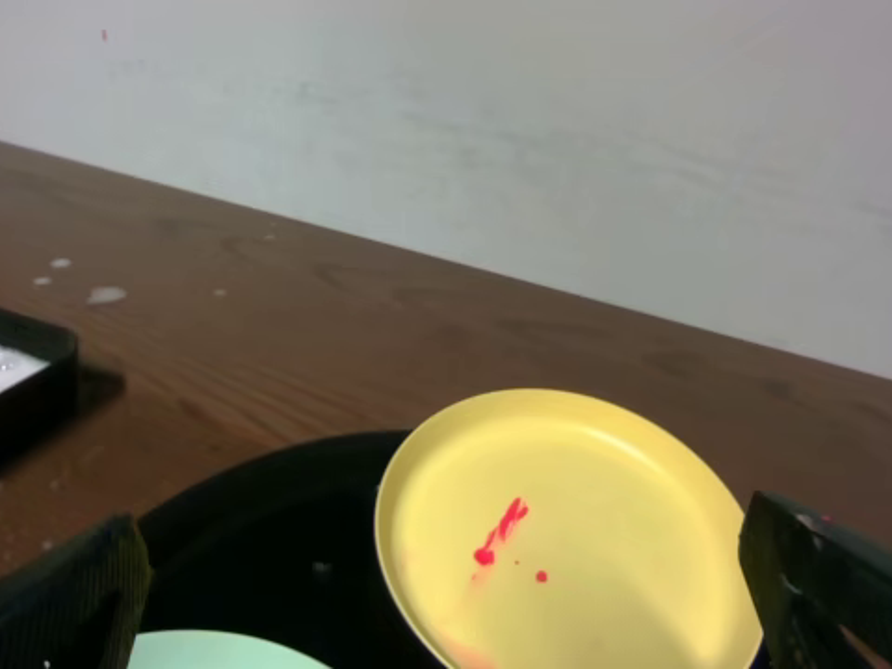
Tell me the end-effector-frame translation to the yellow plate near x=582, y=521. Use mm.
81mm right / 150mm down / 175mm forward

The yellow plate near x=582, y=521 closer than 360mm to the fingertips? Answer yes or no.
yes

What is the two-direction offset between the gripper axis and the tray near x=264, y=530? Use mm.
82mm left / 146mm down

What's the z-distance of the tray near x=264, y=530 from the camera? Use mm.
303mm

